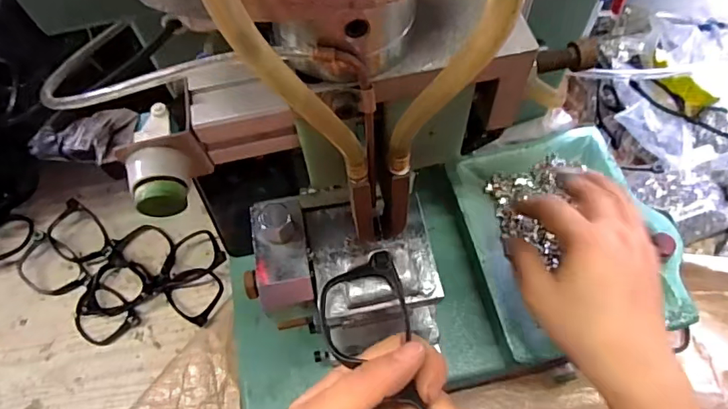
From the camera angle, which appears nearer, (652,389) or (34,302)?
(652,389)

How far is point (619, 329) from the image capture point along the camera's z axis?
28.6cm

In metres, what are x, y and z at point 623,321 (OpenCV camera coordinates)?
(0.149, 0.067, 0.286)

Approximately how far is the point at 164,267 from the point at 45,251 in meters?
0.120

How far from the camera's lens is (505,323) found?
1.243ft

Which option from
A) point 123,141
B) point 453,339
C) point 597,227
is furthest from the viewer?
point 453,339

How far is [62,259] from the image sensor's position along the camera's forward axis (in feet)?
1.602

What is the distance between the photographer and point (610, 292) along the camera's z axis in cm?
29.2

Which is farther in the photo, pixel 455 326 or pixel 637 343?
pixel 455 326

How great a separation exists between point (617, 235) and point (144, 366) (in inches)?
15.67

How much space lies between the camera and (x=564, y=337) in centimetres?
30.4

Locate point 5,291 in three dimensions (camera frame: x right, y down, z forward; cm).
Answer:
(-33.7, 8.2, 46.8)

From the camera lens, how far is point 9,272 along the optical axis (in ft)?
1.555

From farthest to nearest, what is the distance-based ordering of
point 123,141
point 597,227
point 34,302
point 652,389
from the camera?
1. point 34,302
2. point 597,227
3. point 652,389
4. point 123,141

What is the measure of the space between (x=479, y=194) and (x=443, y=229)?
0.045 m

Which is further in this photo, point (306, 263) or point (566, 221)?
point (566, 221)

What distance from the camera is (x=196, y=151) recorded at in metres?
0.193

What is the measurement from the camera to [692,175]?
477 mm

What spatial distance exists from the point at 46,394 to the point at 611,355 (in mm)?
451

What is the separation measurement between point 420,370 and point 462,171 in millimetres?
244

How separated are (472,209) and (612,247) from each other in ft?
0.459

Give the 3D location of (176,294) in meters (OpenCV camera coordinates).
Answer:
(-0.178, 0.085, 0.472)

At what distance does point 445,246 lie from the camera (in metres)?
0.442
